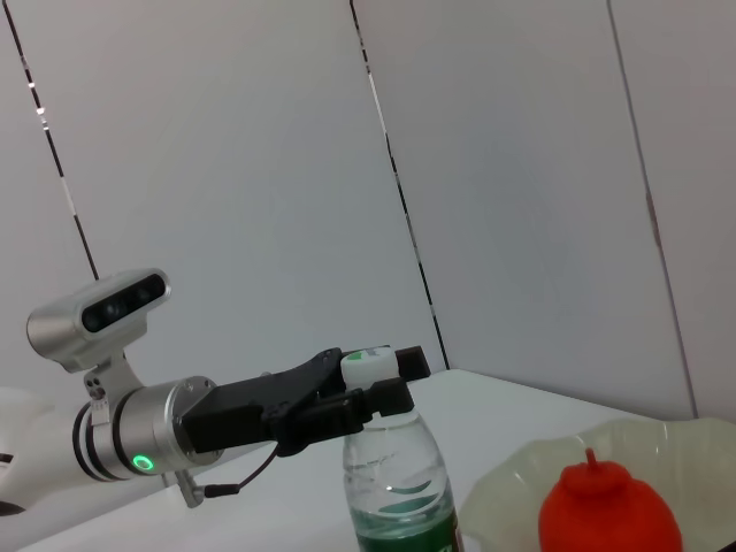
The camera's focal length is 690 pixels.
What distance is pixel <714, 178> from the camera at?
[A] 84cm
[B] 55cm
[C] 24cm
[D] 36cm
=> [B] 55cm
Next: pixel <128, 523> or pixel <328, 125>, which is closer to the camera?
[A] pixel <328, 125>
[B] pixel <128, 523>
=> [B] pixel <128, 523>
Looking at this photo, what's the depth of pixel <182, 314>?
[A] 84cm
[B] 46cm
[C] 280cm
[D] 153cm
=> [A] 84cm
